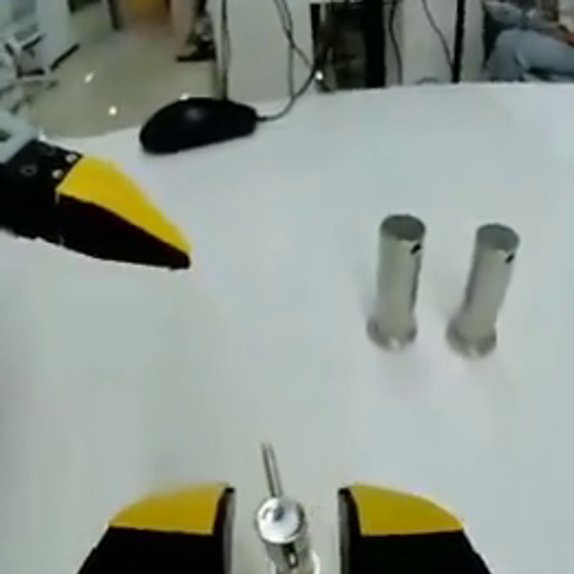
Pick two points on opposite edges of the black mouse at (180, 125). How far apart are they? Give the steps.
Real span ≈ 10.8 cm
Opposite edges: (140, 134), (255, 109)
Span in the image = √((255 − 140)² + (134 − 109)²) = 118 px
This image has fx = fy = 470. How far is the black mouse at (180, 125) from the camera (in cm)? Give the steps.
Distance = focal length × real span / span in the image = 470 × 10.8 / 118 = 43.0 cm
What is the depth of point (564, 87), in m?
0.48
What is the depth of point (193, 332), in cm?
24.3
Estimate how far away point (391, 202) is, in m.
0.31
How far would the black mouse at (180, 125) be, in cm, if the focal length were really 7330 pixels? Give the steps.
Distance = focal length × real span / span in the image = 7330 × 10.8 / 118 = 670.9 cm
